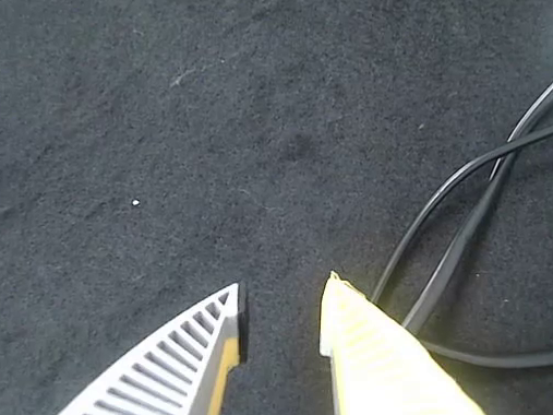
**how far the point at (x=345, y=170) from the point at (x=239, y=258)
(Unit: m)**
0.047 meters

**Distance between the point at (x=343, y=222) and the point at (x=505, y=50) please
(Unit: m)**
0.087 meters

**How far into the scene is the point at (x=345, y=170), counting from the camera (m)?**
0.172 meters

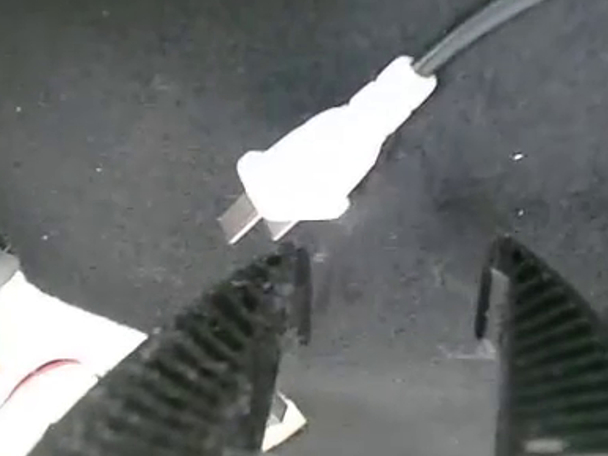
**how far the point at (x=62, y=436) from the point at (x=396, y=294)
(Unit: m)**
0.105 meters

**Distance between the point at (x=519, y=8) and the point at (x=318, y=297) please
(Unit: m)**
0.101 meters

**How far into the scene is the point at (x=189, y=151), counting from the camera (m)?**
0.162 meters

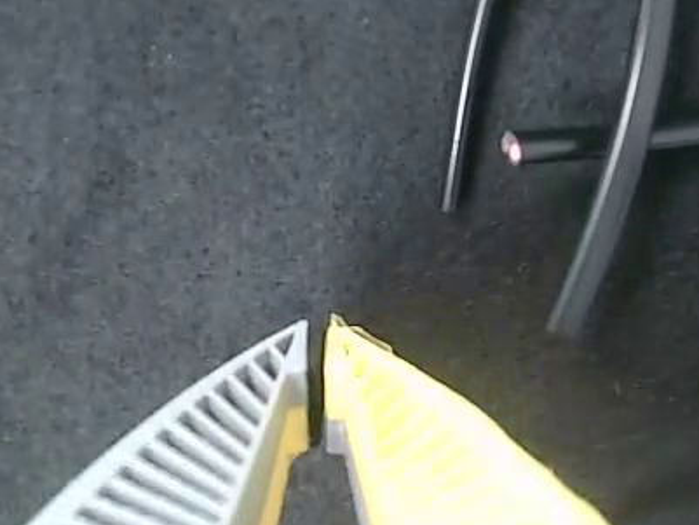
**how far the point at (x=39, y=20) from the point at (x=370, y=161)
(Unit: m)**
0.059 meters

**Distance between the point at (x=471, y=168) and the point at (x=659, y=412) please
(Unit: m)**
0.049 meters

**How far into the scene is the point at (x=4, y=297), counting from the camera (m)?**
0.141 meters

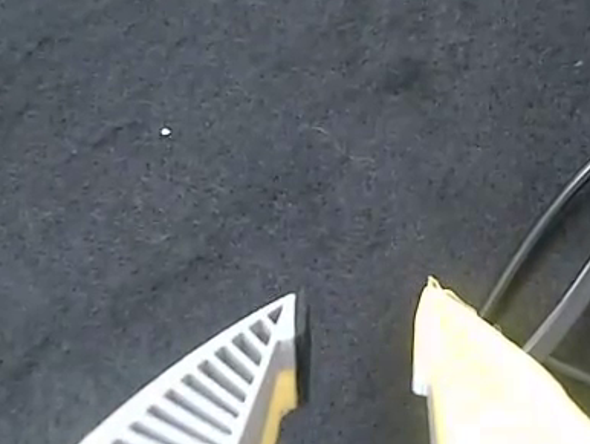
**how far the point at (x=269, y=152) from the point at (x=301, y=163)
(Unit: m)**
0.008 meters

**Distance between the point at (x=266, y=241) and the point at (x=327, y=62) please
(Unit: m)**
0.048 meters

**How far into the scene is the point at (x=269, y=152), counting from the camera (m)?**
0.170 meters

